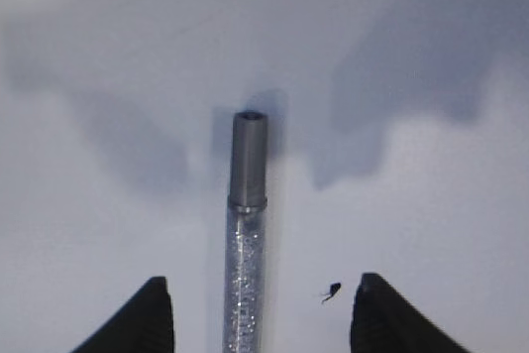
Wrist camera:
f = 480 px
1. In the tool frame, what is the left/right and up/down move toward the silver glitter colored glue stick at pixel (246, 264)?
0.4 cm to the left, 2.4 cm down
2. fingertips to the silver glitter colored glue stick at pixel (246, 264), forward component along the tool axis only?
around 4.8 cm
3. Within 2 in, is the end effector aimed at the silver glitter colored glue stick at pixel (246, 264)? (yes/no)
yes
